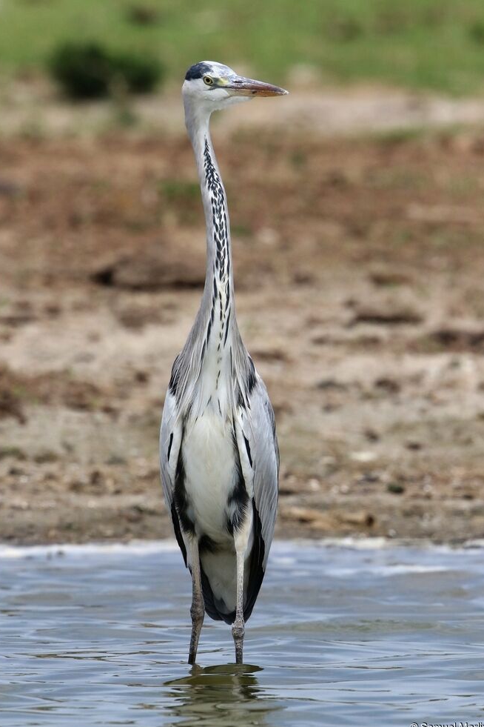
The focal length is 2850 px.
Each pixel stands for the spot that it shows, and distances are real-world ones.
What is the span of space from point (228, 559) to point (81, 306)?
10.4 metres

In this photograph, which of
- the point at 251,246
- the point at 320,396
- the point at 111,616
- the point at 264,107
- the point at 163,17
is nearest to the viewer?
the point at 111,616

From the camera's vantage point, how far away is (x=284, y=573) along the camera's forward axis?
14483mm

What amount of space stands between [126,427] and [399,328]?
3.95 m

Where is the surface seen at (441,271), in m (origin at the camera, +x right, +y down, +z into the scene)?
(1.69, -0.78, 24.11)

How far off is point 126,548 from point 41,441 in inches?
103

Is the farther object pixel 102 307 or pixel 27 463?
pixel 102 307

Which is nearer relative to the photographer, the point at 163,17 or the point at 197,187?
the point at 197,187

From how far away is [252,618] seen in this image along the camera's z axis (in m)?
13.4

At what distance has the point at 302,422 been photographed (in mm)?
18531

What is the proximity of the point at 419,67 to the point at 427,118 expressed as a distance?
7.11 meters

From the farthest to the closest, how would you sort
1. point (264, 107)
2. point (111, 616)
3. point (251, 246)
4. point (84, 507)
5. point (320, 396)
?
point (264, 107), point (251, 246), point (320, 396), point (84, 507), point (111, 616)

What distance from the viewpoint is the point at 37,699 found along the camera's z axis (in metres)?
11.0

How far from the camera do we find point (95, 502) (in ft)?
53.0

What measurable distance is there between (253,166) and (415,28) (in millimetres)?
19462

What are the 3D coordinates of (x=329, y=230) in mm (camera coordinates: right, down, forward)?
(813, -1228, 26408)

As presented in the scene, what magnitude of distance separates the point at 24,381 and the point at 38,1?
1334 inches

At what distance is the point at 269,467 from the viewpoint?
11460mm

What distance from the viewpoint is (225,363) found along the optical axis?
36.2 feet

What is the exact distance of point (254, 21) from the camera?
4985 cm

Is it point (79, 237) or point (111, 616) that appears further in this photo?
point (79, 237)

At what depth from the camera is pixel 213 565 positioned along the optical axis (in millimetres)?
11952

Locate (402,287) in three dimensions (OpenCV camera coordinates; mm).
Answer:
(1304, -614, 23188)
